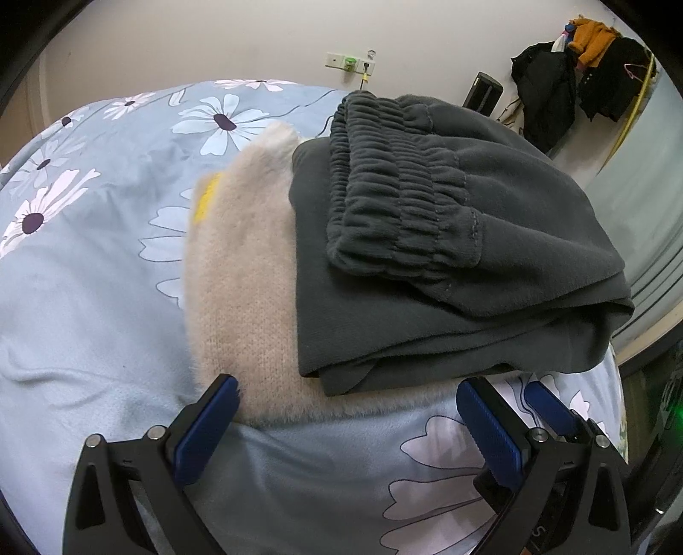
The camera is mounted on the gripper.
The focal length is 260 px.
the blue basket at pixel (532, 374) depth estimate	not in frame
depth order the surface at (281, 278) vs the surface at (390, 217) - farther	the surface at (281, 278)
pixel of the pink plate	not in frame
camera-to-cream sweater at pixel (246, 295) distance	0.106 meters
